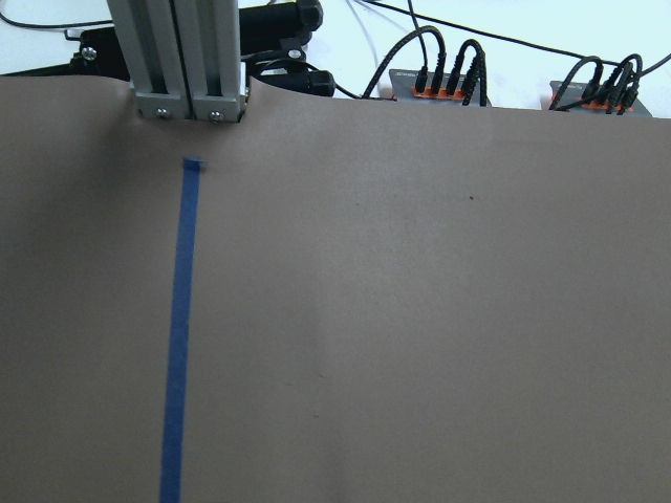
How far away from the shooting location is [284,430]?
258 millimetres

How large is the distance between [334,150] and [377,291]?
10.3 centimetres

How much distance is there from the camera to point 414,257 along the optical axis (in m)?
0.310

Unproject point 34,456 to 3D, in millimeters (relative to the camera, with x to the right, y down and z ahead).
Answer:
(-147, 101, 235)

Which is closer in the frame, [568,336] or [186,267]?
[186,267]

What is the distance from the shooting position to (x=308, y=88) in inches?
16.71

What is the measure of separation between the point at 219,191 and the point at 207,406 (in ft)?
0.424

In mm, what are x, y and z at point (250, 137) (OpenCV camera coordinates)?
(-58, -75, 324)

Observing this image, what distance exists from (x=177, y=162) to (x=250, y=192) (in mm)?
49

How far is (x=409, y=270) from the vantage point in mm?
306

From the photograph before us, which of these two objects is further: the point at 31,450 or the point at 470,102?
the point at 470,102

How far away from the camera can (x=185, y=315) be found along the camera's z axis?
0.273 m

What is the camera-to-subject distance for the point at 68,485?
23.3 cm

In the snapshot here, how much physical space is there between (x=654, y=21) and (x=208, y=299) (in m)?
0.650

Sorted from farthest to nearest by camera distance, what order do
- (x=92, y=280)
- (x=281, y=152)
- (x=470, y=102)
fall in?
(x=470, y=102) → (x=281, y=152) → (x=92, y=280)

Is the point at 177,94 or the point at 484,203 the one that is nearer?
the point at 177,94

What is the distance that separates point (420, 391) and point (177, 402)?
0.439 feet

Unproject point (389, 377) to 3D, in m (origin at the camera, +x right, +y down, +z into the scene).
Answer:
(0.030, 0.073, 0.277)

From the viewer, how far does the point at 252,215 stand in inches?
11.91

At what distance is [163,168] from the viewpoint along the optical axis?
0.305 m

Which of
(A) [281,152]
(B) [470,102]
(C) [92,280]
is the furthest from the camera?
(B) [470,102]

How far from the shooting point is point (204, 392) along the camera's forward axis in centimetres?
25.9

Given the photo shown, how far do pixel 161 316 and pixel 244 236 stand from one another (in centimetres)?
6.7
